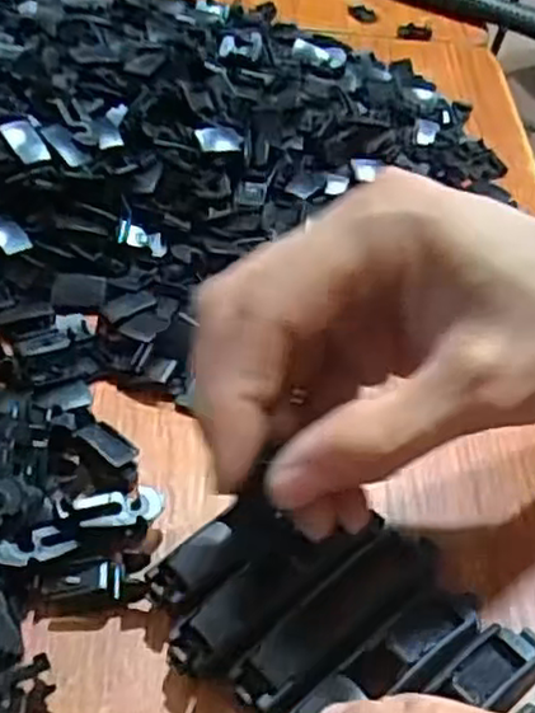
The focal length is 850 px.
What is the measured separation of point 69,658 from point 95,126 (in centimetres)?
21.6

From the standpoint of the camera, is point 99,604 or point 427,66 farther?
point 427,66

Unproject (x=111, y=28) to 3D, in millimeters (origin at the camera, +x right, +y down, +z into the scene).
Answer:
(-71, -152, 418)

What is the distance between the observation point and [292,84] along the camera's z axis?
41.0 cm

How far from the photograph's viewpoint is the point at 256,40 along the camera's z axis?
0.435m

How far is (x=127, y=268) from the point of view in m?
0.335

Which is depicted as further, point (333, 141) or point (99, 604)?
point (333, 141)

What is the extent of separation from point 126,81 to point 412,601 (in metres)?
0.254

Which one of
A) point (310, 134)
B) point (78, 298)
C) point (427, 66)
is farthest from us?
point (427, 66)

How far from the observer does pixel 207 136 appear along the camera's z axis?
36.9 cm

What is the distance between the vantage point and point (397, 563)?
0.236 metres

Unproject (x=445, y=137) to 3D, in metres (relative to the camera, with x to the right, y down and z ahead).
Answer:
(0.090, -0.109, 0.423)

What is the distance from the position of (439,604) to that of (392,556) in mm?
19

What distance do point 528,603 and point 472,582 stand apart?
19 mm

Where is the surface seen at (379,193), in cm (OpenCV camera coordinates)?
(2.5, -3.5, 18.6)

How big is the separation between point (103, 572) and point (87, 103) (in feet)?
0.679

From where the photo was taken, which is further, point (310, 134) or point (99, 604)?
point (310, 134)

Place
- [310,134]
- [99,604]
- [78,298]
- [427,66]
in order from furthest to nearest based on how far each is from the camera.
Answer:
[427,66]
[310,134]
[78,298]
[99,604]

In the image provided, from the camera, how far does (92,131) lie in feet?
1.153

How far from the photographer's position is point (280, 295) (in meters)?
0.187

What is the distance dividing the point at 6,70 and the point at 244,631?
0.262m

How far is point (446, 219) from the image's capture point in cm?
18.4

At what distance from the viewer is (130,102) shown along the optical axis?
1.227ft
